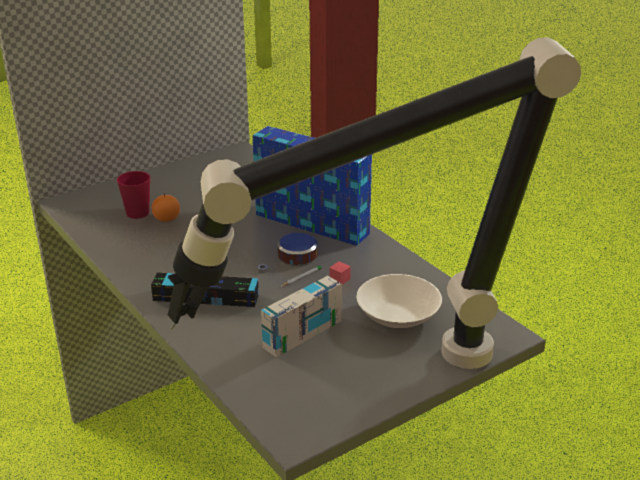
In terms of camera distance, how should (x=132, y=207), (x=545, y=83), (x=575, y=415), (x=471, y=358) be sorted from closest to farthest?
(x=545, y=83), (x=471, y=358), (x=132, y=207), (x=575, y=415)

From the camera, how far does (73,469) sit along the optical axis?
241.6 centimetres

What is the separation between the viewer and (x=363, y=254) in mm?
1996

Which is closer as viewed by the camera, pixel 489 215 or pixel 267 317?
pixel 489 215

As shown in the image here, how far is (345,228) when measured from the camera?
2.019 m

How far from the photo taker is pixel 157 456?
2455 mm

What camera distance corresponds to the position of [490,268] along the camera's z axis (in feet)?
5.164

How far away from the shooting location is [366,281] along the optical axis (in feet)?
6.003

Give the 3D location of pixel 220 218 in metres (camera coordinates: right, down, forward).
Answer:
(-0.147, -0.032, 1.378)

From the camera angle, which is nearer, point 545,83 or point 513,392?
point 545,83

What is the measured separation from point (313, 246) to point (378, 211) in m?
1.641

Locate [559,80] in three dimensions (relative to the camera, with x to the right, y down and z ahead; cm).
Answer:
(36.0, -24.0, 140.2)

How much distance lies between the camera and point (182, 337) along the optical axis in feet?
5.734

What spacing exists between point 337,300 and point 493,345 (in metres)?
0.300

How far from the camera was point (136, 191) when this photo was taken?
6.852 ft

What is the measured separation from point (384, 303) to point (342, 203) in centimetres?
27.1

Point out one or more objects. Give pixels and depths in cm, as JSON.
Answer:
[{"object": "box", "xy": [215, 295], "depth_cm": 182.6}]

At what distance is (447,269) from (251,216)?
124.7 centimetres
